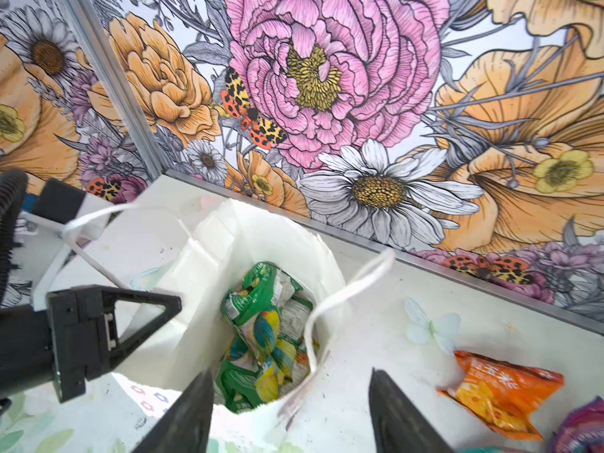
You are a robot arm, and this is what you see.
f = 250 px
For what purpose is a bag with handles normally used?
Carrying and holding items.

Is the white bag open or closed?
The white bag is open at the top.

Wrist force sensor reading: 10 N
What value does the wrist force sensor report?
The wrist force sensor reports 10 N.

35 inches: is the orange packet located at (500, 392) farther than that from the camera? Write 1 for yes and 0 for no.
0

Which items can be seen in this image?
A white bag, several colourful packets, robotic grippers and a floral-patterned panel.

